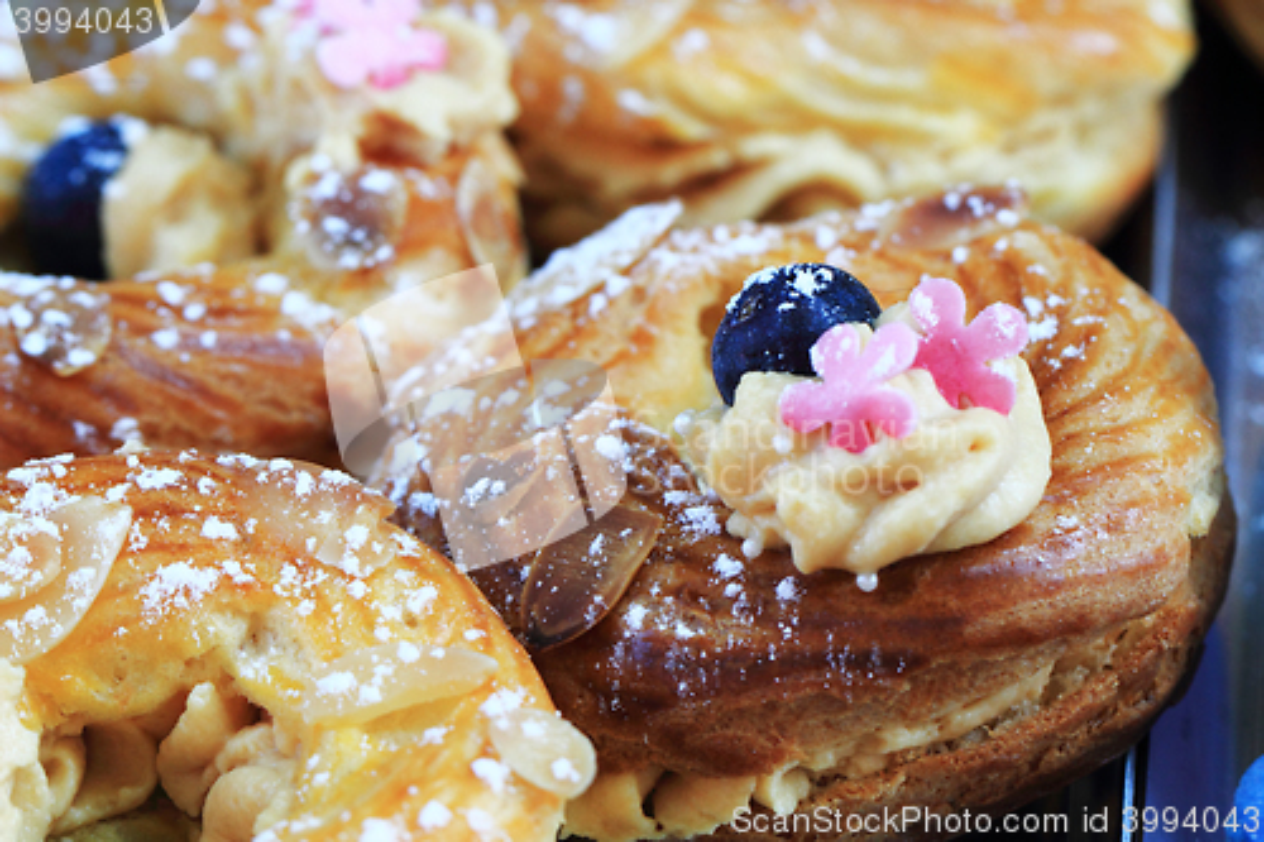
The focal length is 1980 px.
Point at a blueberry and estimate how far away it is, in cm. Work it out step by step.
Position in the image: (784, 319)
Edges: (711, 365), (855, 279)
Apparent span = √((855 − 711)² + (365 − 279)²) = 168 px
Real span ≈ 1.6 cm
Distance = focal length × real span / apparent span = 1980 × 1.6 / 168 = 18.9 cm
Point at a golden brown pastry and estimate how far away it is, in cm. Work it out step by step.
Position in the image: (820, 646)
Edges: (486, 592), (1222, 501)
Apparent span = √((1222 − 486)² + (592 − 501)²) = 742 px
Real span ≈ 7.2 cm
Distance = focal length × real span / apparent span = 1980 × 7.2 / 742 = 19.2 cm
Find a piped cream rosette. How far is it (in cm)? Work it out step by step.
Position in the image: (883, 441)
Edges: (719, 494), (1035, 388)
Apparent span = √((1035 − 719)² + (494 − 388)²) = 333 px
Real span ≈ 3.0 cm
Distance = focal length × real span / apparent span = 1980 × 3.0 / 333 = 17.8 cm
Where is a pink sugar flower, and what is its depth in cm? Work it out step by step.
Position in the image: (855, 388)
Edges: (800, 431), (916, 335)
Apparent span = √((916 − 800)² + (431 − 335)²) = 151 px
Real span ≈ 1.3 cm
Distance = focal length × real span / apparent span = 1980 × 1.3 / 151 = 17.0 cm
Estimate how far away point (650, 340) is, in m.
0.21
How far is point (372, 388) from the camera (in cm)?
22.5
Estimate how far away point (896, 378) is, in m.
0.18
